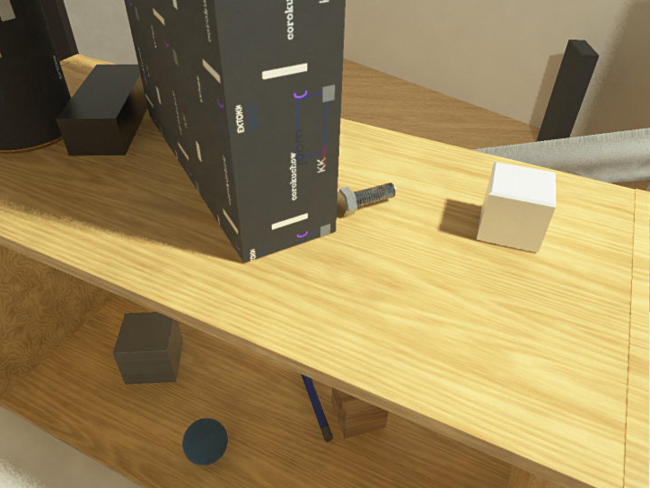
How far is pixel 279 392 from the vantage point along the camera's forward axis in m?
0.558

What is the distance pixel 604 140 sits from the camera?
0.403m

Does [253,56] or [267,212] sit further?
[267,212]

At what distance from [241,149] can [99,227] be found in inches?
4.79

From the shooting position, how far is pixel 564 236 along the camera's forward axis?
1.012 ft

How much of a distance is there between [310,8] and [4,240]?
222 millimetres

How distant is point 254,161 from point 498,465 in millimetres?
413

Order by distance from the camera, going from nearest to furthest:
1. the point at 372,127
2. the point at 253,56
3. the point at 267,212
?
the point at 253,56 → the point at 267,212 → the point at 372,127

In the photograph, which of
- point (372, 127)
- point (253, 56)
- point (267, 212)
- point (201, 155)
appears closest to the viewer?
point (253, 56)

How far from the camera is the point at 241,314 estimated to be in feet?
0.844

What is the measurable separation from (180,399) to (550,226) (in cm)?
41.4

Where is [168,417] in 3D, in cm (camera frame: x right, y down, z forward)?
(-16.3, 18.0, 53.3)

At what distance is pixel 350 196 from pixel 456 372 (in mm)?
124

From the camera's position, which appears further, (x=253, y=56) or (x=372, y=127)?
(x=372, y=127)

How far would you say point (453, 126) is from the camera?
2630 millimetres

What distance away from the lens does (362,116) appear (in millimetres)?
2694

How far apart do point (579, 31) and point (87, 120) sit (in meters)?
2.493

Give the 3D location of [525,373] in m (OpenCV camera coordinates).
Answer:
(0.091, 0.059, 0.233)

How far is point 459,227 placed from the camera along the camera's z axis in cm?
31.3

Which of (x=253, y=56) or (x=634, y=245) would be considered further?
(x=634, y=245)

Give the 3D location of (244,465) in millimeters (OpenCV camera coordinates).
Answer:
(-78, 213, 497)

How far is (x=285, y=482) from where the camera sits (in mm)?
485

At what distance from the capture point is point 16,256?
1.674 feet
